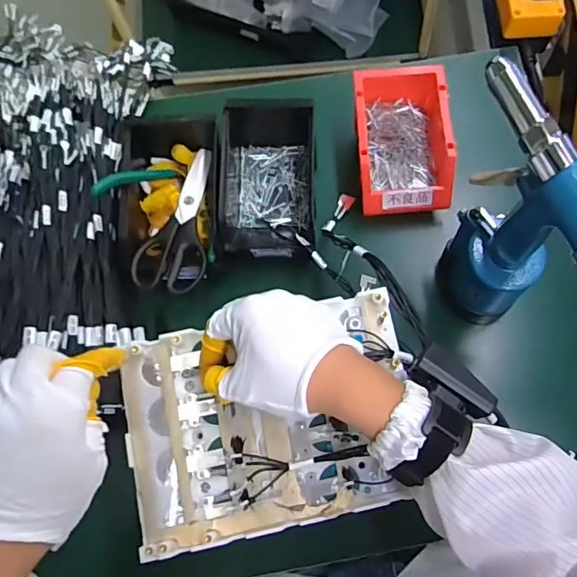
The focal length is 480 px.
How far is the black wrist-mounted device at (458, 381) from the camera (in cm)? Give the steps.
Edges: (418, 357), (495, 410)
Physical size ≈ 7.3 cm
Size in the image = √((495 - 418)² + (410 - 357)²) = 93 px
Depth = focal length · physical size / size in the image = 480 · 7.3 / 93 = 37.7 cm
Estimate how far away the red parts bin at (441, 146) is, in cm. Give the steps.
Edges: (404, 67), (404, 213)
Physical size ≈ 17.5 cm
Size in the image = 213 - 67 = 146 px
Depth = focal length · physical size / size in the image = 480 · 17.5 / 146 = 57.5 cm
